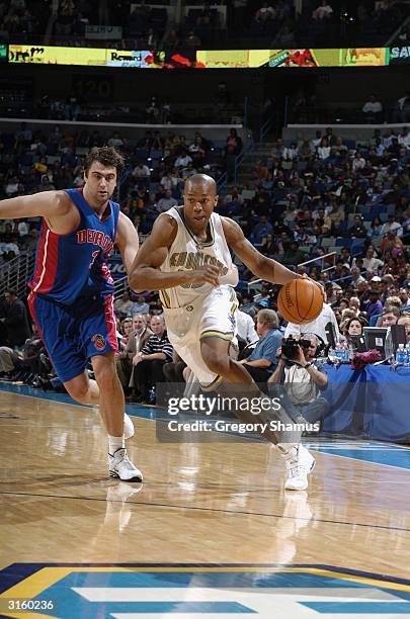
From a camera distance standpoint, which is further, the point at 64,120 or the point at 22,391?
the point at 64,120

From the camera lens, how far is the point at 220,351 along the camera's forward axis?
5.20 m

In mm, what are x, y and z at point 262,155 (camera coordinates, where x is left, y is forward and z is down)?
(-1620, 25109, -4334)

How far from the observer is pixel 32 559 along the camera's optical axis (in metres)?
3.52

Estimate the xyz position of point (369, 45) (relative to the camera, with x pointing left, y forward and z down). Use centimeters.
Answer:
(-458, 2500, -740)

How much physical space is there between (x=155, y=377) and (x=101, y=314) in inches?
252

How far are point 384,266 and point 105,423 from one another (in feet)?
35.5

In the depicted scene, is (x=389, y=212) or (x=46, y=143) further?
(x=46, y=143)

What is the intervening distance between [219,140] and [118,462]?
21.3 m

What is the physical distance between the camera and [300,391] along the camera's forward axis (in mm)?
8875

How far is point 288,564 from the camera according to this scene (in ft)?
11.6

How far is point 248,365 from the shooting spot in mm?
9320

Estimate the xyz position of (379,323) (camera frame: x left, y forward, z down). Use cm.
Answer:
(-210, 1077, 16)

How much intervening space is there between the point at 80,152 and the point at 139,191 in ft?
12.4

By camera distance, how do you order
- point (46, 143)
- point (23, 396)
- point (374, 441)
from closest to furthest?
point (374, 441)
point (23, 396)
point (46, 143)

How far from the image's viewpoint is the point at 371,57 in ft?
81.5

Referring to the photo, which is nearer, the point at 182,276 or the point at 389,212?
the point at 182,276

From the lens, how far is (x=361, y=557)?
12.2 feet

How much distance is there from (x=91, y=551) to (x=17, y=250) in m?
17.6

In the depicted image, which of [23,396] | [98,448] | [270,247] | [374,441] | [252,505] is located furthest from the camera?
[270,247]

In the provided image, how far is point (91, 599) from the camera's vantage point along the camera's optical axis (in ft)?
9.87

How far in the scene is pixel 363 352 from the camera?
909 centimetres

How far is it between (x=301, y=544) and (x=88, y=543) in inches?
36.4
